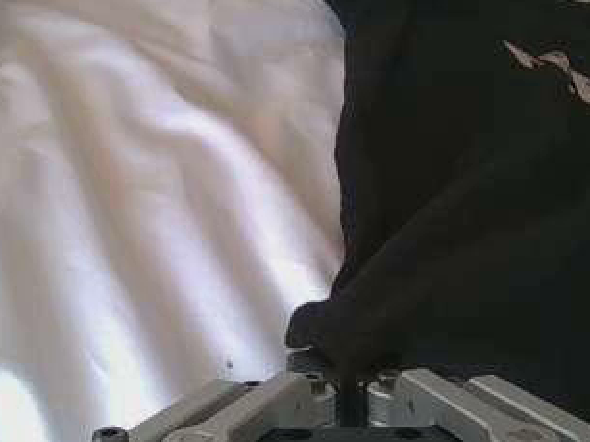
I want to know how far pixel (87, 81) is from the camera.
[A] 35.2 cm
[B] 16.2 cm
[A]

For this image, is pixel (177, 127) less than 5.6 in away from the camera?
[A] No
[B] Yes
[A]

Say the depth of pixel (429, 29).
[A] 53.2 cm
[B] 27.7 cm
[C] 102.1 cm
[A]

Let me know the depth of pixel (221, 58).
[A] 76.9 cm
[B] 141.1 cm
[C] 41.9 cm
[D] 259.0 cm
[C]

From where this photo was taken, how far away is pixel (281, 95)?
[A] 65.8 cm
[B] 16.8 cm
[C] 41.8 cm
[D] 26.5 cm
[C]

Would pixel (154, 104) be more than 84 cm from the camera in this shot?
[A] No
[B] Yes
[A]

